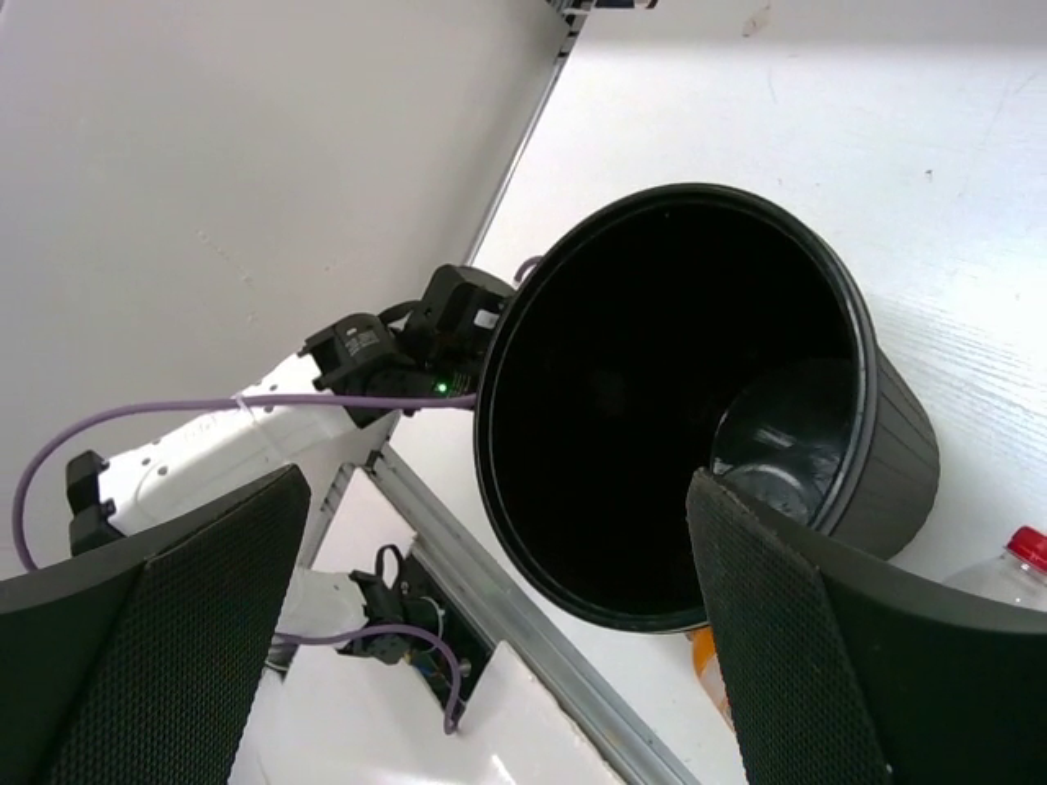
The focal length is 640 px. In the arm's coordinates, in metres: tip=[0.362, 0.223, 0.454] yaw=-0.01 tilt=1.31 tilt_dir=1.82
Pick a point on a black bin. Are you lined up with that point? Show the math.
Black bin: pixel (689, 311)
Spot straight below the gripper: (938, 567)
Gap right in the picture ≈ -0.096 m
Gap up in the picture ≈ 0.175 m
Picture right, in the arm's axes = (cos(yaw), sin(yaw)) = (cos(-0.01), sin(-0.01)) = (1.000, -0.010)
Picture up, in the arm's axes = (-sin(yaw), cos(yaw)) = (0.010, 1.000)
Move = gap right × picture right + gap up × picture up = -0.096 × (1.000, -0.010) + 0.175 × (0.010, 1.000) = (-0.094, 0.176) m
Target = tip + move = (0.362, 0.223) + (-0.094, 0.176) = (0.268, 0.399) m
Length of the move = √((-0.094)² + 0.176²) = 0.200 m
Lined up (within 0.02 m)? 0.200 ≥ 0.02, so no
